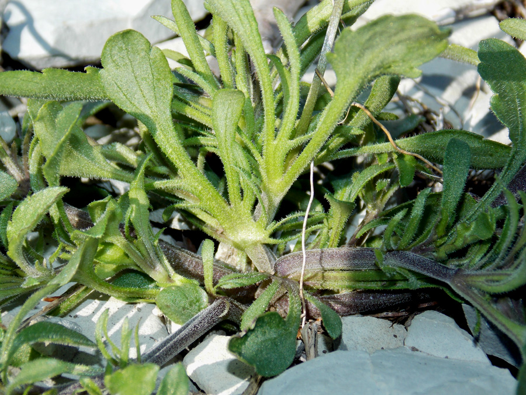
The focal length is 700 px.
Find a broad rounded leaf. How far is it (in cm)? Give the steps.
Pixel: (266, 345)
Edge pixels: (237, 356), (296, 333)
Size in the image = √((296 - 237)² + (356 - 333)²) = 63 px
Real size ≈ 1.2 cm
Depth = focal length × real size / size in the image = 700 × 1.2 / 63 = 13.3 cm
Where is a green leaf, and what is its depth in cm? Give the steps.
Pixel: (152, 103)
Edge pixels: (114, 35), (219, 217)
Size in the image = √((219 - 114)² + (217 - 35)²) = 210 px
Real size ≈ 4.3 cm
Depth = focal length × real size / size in the image = 700 × 4.3 / 210 = 14.3 cm
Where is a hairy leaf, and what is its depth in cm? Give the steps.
Pixel: (438, 147)
Edge pixels: (333, 154), (510, 149)
Size in the image = √((510 - 333)² + (154 - 149)²) = 177 px
Real size ≈ 3.8 cm
Depth = focal length × real size / size in the image = 700 × 3.8 / 177 = 15.0 cm
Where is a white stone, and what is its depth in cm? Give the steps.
Pixel: (442, 338)
Edge pixels: (409, 325), (488, 360)
Size in the image = √((488 - 409)² + (360 - 325)²) = 86 px
Real size ≈ 1.8 cm
Depth = focal length × real size / size in the image = 700 × 1.8 / 86 = 14.7 cm
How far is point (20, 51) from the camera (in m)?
0.180
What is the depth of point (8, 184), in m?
0.139
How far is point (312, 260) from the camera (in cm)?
14.7
